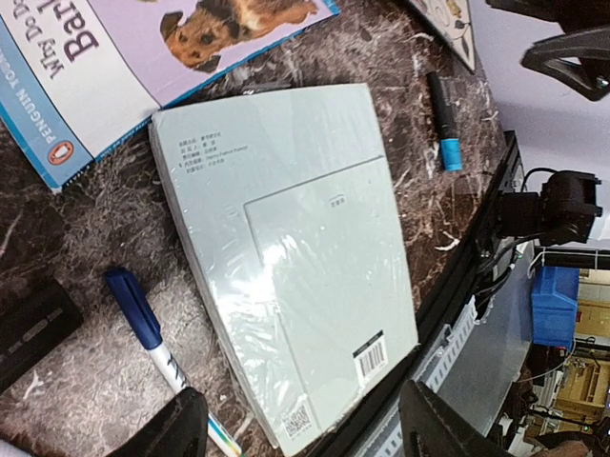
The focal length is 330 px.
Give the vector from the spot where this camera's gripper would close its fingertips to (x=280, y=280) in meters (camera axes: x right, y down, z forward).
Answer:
(-0.011, -0.027, 0.078)

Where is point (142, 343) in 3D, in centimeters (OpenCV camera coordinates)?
(-7.3, 5.4, 13.6)

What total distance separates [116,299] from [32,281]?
0.042m

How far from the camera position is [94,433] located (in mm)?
124

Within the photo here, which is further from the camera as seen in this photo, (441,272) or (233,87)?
(441,272)

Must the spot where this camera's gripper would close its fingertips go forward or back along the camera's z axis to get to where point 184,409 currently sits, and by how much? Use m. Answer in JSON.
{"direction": "back", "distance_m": 0.018}

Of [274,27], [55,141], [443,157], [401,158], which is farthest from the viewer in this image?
[443,157]

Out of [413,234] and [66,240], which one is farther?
[413,234]

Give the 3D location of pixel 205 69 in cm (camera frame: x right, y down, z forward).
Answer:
(-4.8, -8.3, 15.2)

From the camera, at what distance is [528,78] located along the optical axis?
1.394 ft

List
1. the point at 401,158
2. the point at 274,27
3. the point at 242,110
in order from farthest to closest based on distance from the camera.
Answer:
1. the point at 401,158
2. the point at 274,27
3. the point at 242,110

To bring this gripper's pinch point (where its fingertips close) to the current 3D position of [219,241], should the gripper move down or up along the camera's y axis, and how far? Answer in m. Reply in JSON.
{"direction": "up", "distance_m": 0.049}

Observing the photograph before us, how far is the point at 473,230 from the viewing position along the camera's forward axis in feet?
1.183

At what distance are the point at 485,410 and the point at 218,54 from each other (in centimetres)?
66.0

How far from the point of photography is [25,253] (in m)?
0.110

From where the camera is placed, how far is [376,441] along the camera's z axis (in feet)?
0.844

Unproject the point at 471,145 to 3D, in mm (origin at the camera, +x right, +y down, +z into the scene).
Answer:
(220, -106, 363)

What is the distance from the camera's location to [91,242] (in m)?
0.129

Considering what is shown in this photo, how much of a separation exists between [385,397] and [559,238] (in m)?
0.284

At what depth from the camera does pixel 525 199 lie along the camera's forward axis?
360 mm

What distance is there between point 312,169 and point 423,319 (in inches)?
8.14

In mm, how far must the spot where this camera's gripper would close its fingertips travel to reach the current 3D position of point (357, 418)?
194

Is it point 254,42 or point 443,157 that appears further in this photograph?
point 443,157

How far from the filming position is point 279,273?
0.555 ft

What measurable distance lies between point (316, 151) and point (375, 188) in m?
0.053

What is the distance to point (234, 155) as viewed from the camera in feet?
0.501

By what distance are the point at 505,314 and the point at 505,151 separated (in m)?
0.278
